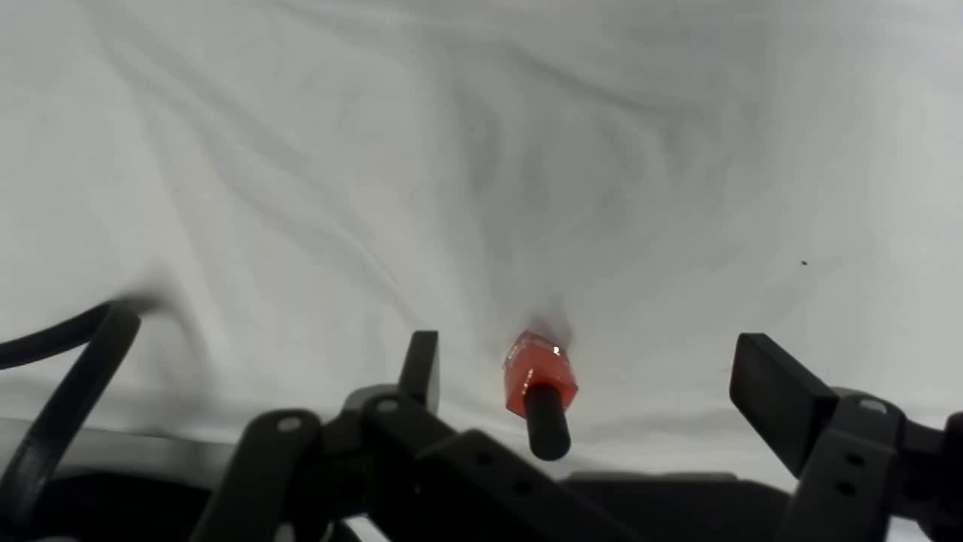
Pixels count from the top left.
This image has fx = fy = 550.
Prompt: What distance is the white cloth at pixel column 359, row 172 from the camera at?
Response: 0.272 metres.

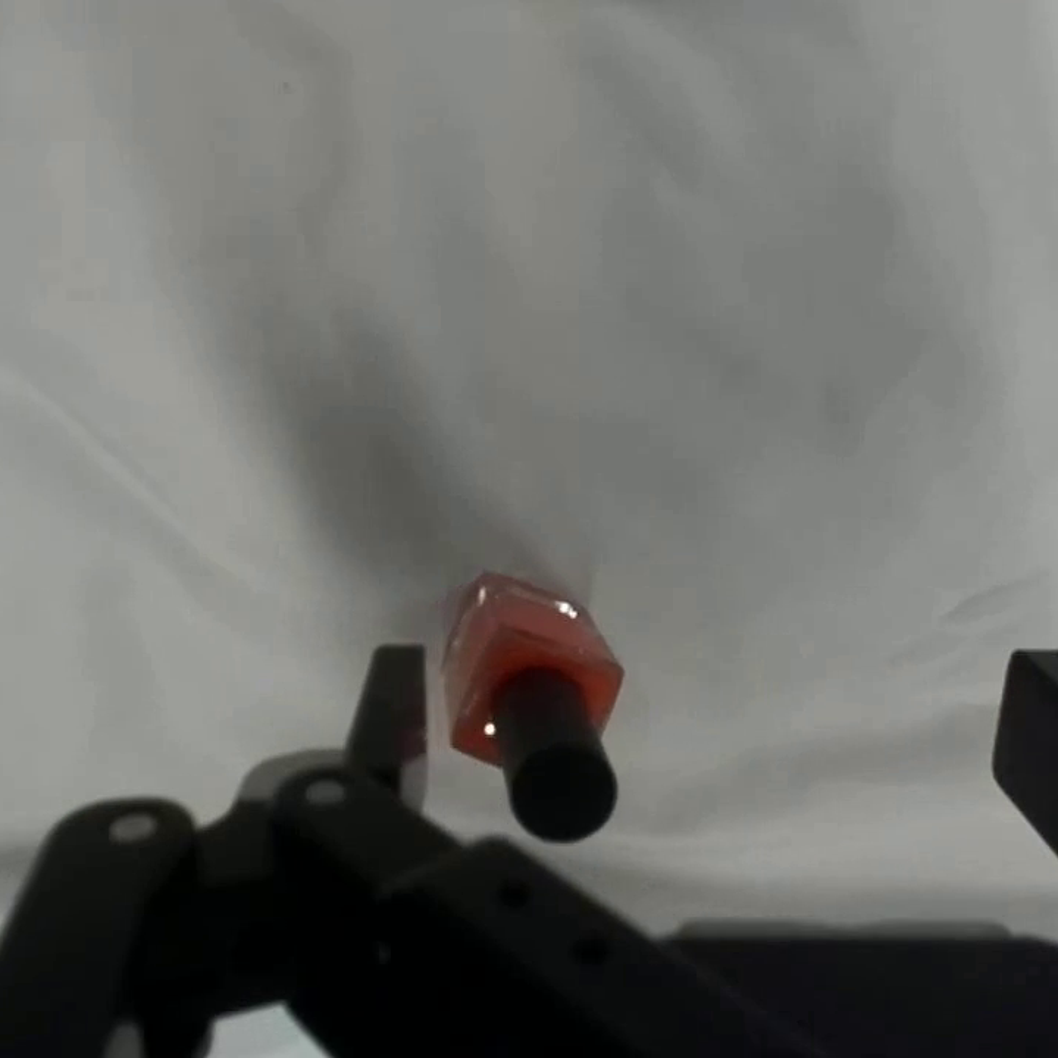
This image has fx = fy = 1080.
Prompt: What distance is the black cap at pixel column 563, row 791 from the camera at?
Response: 0.166 metres.

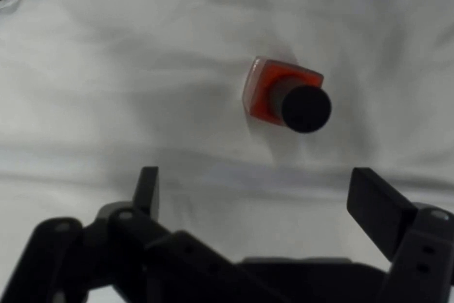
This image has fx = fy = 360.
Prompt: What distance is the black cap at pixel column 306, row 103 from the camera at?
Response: 0.123 metres.

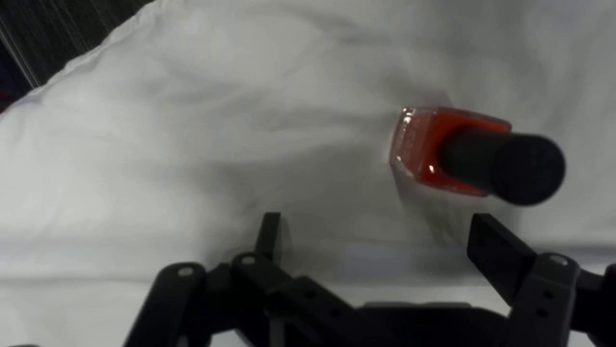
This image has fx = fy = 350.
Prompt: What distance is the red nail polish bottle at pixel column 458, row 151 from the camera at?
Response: 0.103 metres.

